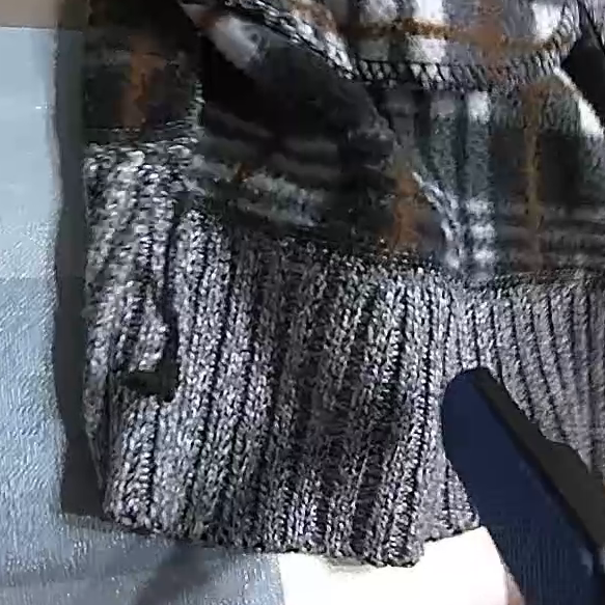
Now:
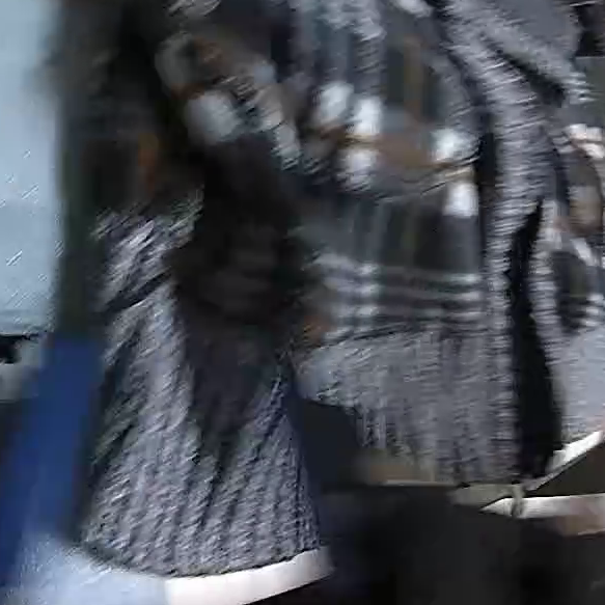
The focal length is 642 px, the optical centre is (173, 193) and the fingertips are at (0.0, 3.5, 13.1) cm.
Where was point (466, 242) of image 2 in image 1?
[594, 169]
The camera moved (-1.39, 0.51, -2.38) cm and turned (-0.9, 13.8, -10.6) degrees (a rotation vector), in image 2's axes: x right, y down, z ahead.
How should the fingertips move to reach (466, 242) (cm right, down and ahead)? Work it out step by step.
Same point in image 1: (594, 169)
Lens distortion: too large to triangulate
Depth by eye ~ 15.3 cm
Right of the camera ~ 7.5 cm
Down from the camera ~ 1.3 cm
Offset = (right, down, depth) - fingertips = (7.5, 1.3, 15.3) - (0.0, 3.5, 13.1) = (7.5, -2.2, 2.2) cm
Between the fingers? no
